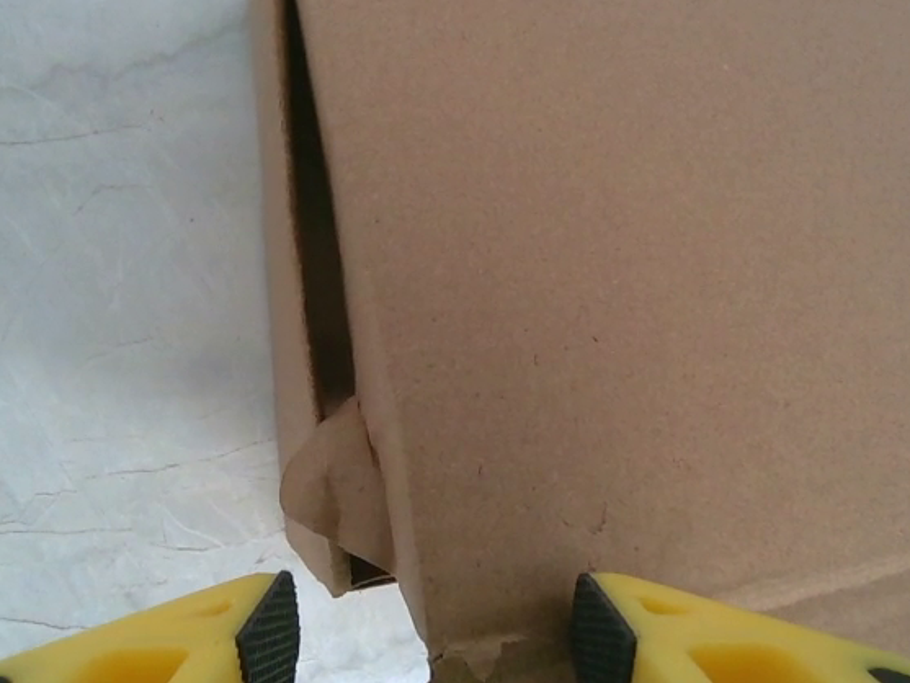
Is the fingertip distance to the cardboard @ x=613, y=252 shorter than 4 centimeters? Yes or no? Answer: no
